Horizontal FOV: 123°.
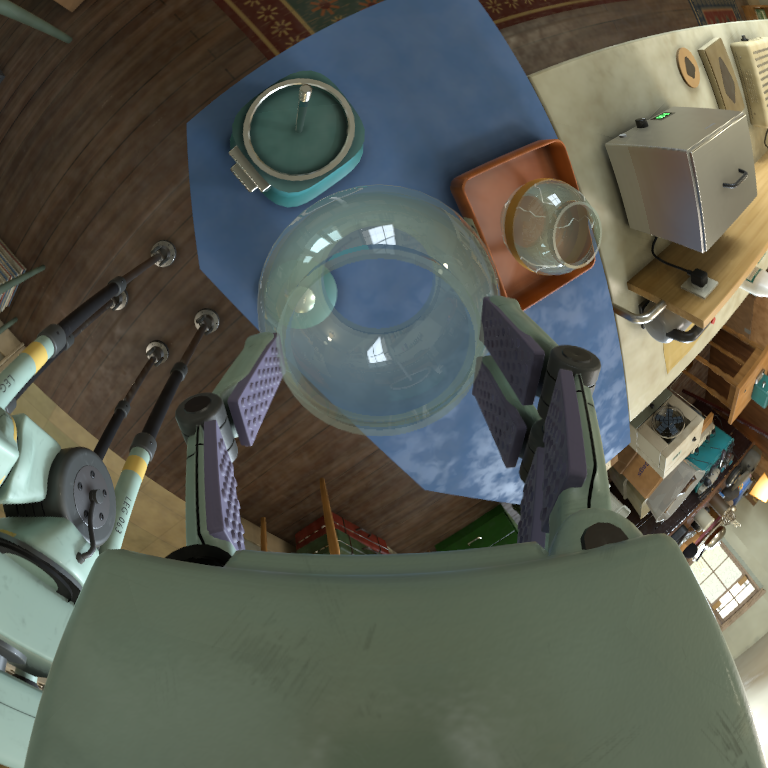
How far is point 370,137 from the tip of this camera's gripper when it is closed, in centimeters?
34.5

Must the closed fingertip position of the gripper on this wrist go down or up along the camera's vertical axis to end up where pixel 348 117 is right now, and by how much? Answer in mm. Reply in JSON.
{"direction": "up", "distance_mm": 213}

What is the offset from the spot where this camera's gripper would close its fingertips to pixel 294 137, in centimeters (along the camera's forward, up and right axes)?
(11.2, 19.8, -7.3)

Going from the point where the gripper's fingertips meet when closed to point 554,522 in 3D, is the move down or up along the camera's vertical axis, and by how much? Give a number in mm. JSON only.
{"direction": "down", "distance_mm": 31}

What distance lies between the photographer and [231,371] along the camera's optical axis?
0.363 ft

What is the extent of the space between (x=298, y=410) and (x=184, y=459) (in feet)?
2.050

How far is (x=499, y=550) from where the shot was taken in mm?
43

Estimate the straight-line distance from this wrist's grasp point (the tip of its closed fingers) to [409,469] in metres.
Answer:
0.522

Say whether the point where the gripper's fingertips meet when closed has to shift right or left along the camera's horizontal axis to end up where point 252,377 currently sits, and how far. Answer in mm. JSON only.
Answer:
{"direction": "left", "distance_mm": 40}

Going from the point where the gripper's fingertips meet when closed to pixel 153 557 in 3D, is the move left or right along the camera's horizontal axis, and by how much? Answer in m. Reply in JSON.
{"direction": "left", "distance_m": 0.029}

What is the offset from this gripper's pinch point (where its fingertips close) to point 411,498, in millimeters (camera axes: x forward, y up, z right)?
(1876, -673, 161)

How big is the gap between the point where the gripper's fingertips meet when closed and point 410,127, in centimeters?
36.2

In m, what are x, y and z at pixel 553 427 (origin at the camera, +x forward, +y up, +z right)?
(0.073, -0.010, 0.038)

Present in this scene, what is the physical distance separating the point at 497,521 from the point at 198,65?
2814 mm

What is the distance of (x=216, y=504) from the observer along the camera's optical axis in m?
0.064

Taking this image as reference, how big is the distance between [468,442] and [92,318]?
1.139m

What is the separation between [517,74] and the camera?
1.050 ft

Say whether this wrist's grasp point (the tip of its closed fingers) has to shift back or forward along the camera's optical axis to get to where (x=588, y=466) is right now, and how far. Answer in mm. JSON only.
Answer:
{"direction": "back", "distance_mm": 76}

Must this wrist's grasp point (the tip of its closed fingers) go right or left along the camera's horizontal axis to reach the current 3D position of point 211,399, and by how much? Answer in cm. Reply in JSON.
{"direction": "left", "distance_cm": 4.8}

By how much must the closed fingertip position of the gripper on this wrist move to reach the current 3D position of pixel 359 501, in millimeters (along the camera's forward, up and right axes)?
(1779, -658, -135)
